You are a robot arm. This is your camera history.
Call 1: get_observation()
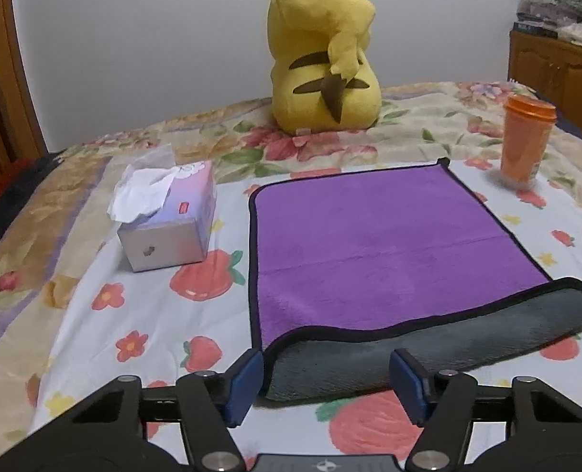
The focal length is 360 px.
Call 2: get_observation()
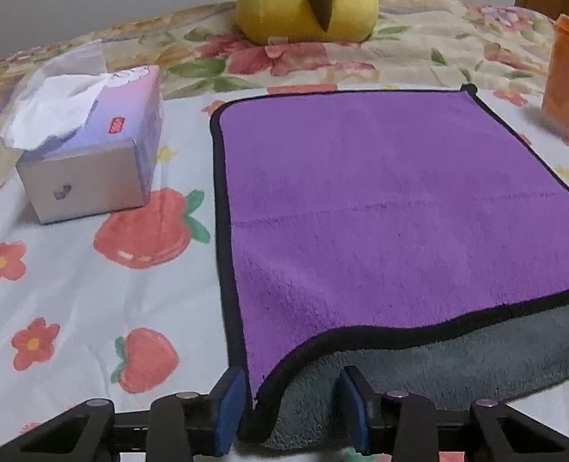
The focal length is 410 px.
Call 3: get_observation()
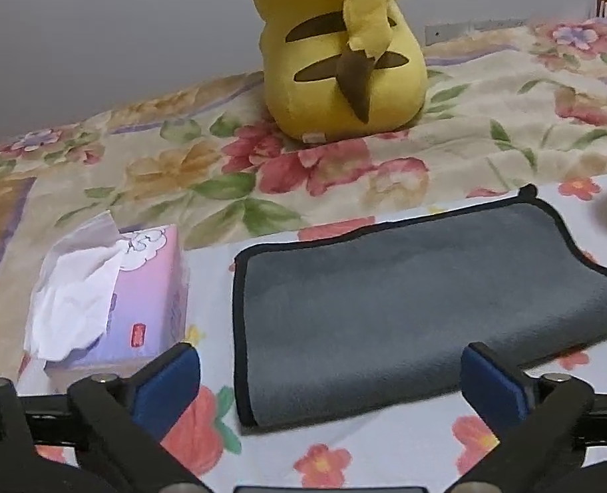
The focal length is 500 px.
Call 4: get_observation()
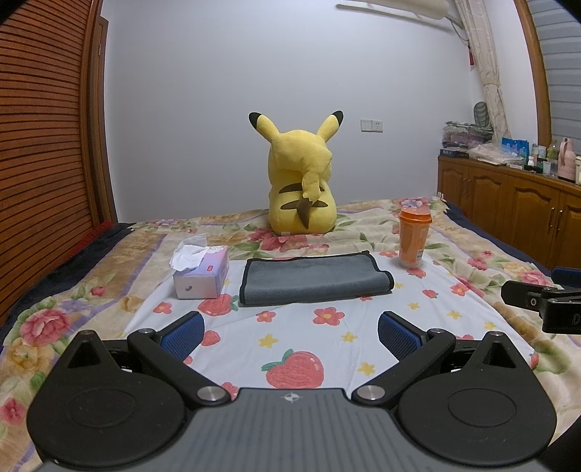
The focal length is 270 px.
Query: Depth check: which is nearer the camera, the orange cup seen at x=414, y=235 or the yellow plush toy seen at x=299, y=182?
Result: The orange cup
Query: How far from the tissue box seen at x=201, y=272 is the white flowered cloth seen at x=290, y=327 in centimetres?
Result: 20.4 centimeters
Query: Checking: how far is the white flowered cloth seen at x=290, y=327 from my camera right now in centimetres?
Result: 42.6 centimeters
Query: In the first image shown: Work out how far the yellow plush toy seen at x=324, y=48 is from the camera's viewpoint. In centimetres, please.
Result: 63.1 centimeters
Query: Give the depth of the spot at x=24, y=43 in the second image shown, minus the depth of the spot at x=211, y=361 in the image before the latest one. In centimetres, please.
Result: 91.3 centimeters
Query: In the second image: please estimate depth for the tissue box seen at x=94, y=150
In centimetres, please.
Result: 24.1 centimeters
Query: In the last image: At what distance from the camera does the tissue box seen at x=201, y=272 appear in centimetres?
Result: 49.8 centimeters
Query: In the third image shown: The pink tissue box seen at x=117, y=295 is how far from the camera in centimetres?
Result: 34.6 centimeters
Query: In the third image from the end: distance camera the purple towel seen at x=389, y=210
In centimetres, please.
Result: 26.5 centimeters
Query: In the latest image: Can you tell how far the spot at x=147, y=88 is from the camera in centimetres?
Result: 145.1 centimeters
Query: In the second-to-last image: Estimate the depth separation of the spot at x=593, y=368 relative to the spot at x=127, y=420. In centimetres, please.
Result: 21.9 centimeters
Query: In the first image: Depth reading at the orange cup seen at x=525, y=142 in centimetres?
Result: 40.1 centimeters
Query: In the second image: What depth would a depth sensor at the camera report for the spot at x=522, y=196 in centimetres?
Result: 28.3 centimeters
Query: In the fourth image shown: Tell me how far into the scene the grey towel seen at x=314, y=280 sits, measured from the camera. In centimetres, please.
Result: 54.1 centimeters
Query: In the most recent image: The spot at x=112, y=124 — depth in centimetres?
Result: 150.2 centimeters
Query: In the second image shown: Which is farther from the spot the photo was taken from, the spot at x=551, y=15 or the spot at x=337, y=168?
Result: The spot at x=551, y=15
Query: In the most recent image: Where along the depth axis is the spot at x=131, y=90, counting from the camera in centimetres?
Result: 143.3 centimeters
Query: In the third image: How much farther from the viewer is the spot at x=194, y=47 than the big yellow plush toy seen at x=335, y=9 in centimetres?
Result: 93.3 centimeters
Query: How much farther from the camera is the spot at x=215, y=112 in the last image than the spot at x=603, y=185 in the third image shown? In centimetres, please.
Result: 112.6 centimeters
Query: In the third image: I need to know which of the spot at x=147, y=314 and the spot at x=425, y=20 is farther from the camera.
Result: The spot at x=425, y=20
